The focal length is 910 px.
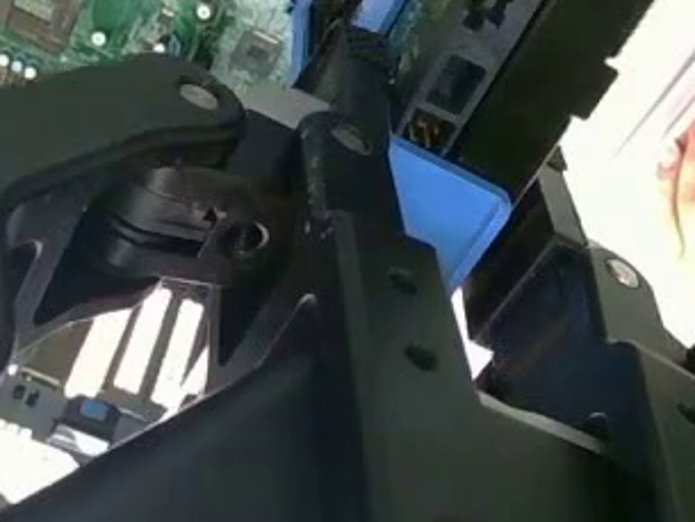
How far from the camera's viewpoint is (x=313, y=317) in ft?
0.298

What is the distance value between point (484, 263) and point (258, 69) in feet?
1.137

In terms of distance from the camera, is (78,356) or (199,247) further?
(78,356)

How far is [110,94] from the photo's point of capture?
0.331 feet

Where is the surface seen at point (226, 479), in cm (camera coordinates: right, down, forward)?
(-0.9, 1.7, 7.2)

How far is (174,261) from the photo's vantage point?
0.364ft

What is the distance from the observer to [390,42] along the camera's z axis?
0.150 metres

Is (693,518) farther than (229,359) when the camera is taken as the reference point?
No

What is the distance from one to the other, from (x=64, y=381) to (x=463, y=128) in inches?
16.18

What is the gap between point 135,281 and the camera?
111 mm

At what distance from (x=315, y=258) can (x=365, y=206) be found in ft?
0.036

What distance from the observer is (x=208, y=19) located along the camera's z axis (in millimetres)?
449

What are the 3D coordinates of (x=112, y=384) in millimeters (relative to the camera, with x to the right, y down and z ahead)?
(-128, 67, 509)

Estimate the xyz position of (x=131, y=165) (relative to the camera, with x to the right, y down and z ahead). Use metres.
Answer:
(-0.023, -0.010, 0.097)

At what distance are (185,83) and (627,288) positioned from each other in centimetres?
6.4

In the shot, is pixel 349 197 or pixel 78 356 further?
pixel 78 356

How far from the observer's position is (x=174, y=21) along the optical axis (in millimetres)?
452

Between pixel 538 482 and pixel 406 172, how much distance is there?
0.052m

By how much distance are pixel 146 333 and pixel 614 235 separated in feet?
0.913

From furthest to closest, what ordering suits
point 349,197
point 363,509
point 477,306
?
1. point 477,306
2. point 349,197
3. point 363,509

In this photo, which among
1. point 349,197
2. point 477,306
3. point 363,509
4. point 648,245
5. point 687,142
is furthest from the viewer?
point 648,245

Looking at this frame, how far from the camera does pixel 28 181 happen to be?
8.3cm

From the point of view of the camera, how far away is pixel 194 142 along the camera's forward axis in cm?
10.5
